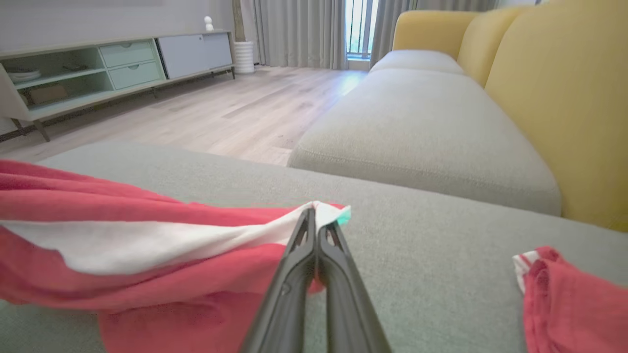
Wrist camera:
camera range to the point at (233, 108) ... 189.0 centimetres
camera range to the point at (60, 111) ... 141.5 centimetres
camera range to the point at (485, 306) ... 19.1 centimetres
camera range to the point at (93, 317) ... 18.1 centimetres
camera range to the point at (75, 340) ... 16.8 centimetres
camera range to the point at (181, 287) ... 15.7 centimetres
